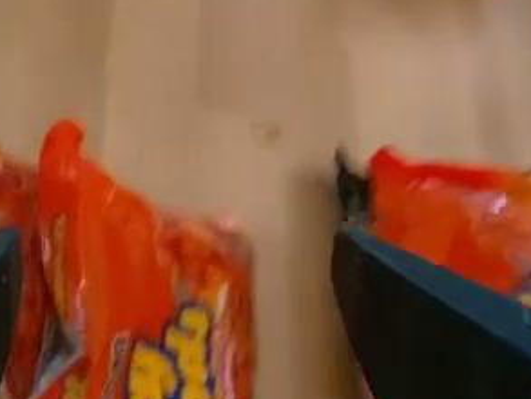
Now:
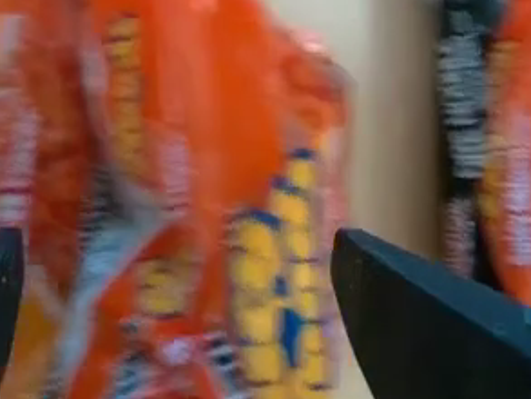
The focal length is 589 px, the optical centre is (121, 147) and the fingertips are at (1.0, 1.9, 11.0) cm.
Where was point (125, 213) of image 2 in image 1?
[59, 346]
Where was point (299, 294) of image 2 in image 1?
out of view
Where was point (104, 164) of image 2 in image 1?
[50, 313]
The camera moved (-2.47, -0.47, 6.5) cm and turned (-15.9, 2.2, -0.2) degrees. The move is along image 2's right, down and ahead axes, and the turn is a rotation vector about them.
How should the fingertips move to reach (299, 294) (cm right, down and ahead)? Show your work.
In image 1: out of view, so can't triangulate
Depth by eye ≈ 12.5 cm
Right of the camera = (x - centre x) · depth / focal length = (299 - 121) · 12.5 / 589 = 3.8 cm
Down from the camera = (y - centre y) · depth / focal length = (294 - 147) · 12.5 / 589 = 3.1 cm
Offset = (right, down, depth) - fingertips = (3.8, 3.1, 12.5) - (1.0, 1.9, 11.0) = (2.8, 1.2, 1.5) cm
Between the fingers? maybe
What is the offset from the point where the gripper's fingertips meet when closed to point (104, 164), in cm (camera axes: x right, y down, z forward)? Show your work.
In image 1: (50, 313)
Lens distortion: small
With the camera's turn undone = (50, 313) rotated by (15.9, -2.2, 0.2) degrees = (30, 145)
Disparity in x = 30 - 104 = -74 px
Pixels from centre = 30 - 121 = -91 px
Depth = (focal length · move right - pixels from centre · move ahead) / disparity = (589 · (-2.47) - (-91) · 6.5) / (-74) = (-1454.83 - (-591.5)) / (-74) = -863.33 / (-74) = 11.7 cm
Right of the camera = (x - centre x) · depth / focal length = (104 - 121) · 11.7 / 589 = -0.3 cm
Down from the camera = (y - centre y) · depth / focal length = (164 - 147) · 11.7 / 589 = 0.3 cm
Offset = (right, down, depth) - fingertips = (-0.3, 0.3, 11.7) - (1.0, 1.9, 11.0) = (-1.3, -1.6, 0.7) cm
Between the fingers? maybe
